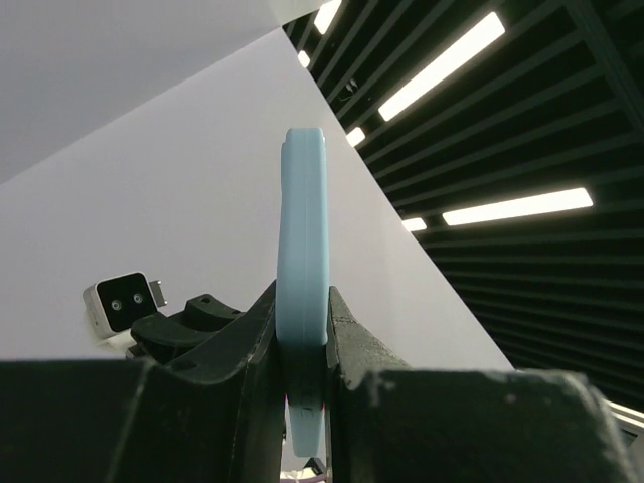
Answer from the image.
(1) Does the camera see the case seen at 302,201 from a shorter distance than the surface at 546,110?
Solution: yes
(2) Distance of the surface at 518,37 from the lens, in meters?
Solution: around 1.699 m
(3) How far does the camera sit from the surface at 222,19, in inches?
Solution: around 28.8 in
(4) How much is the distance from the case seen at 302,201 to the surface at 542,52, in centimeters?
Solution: around 196.9 cm
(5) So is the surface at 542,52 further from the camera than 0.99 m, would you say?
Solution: yes
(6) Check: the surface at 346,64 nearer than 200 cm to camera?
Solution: no
